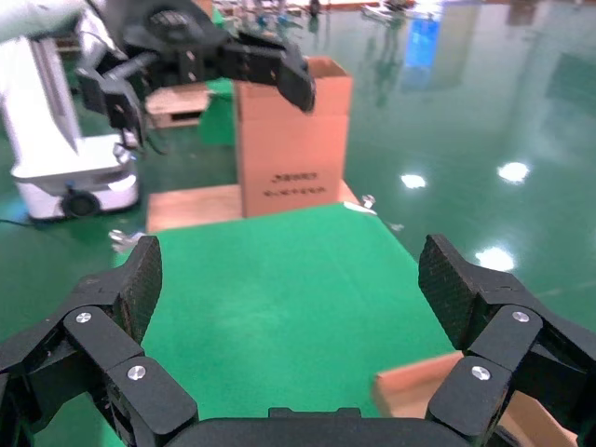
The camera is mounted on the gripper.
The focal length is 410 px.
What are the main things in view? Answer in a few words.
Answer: Gripper, green surface, cardboard boxes, another robot arm, white machine, shiny floor
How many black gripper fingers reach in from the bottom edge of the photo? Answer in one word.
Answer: Two
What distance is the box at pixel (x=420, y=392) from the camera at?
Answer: Around 0.588 meters.
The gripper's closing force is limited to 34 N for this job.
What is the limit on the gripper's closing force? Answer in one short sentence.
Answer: The closing force is limited to 34 N.
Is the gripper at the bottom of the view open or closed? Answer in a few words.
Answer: It is open.
